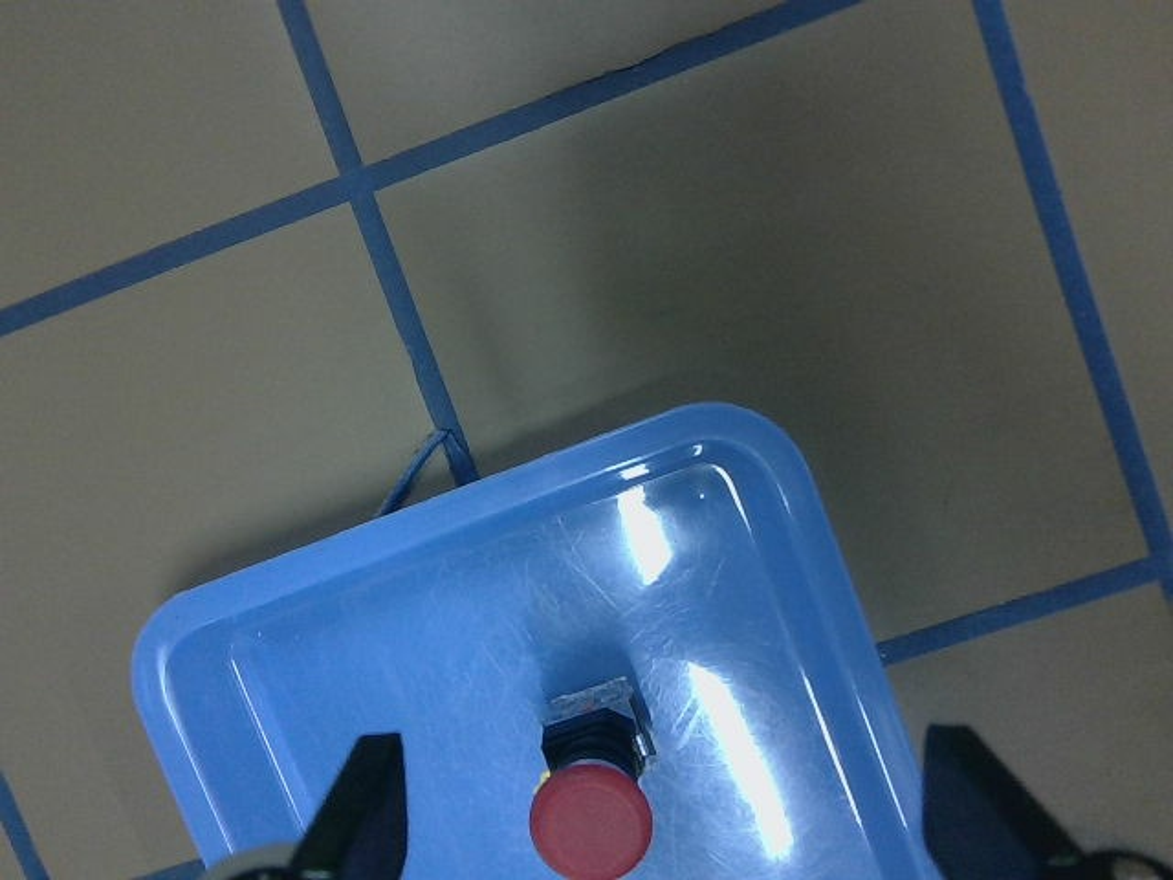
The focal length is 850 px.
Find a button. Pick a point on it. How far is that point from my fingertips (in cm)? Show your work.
Where the fingertips would meet: pixel (657, 748), depth ≈ 16.0 cm
Button: pixel (592, 814), depth ≈ 25.8 cm
Forward = object depth - fingertip depth = 25.8 - 16.0 = 9.8 cm
Right of the fingertips ≈ -1.2 cm
Down from the fingertips ≈ 5.5 cm
Straight-line distance = √(forward² + right² + down²) = √(9.8² + (-1.2)² + 5.5²) = 11.3 cm
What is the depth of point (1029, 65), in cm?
30.4
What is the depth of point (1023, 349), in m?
0.315
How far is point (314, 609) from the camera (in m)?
0.331
